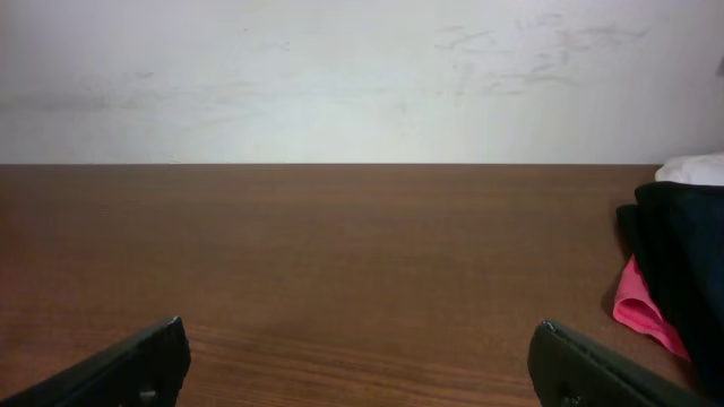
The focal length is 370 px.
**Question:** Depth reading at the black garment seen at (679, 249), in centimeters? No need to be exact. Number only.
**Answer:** 30

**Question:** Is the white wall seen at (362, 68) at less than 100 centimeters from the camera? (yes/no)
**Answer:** yes

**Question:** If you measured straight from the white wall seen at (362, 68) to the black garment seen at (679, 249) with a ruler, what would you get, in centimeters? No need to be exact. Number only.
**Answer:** 45

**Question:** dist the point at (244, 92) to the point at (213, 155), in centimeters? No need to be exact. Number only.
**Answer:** 15

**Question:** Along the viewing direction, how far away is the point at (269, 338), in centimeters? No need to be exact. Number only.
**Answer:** 32

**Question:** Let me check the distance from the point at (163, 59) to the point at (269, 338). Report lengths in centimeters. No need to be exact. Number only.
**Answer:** 55

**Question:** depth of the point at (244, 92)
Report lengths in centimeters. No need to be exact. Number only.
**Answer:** 63

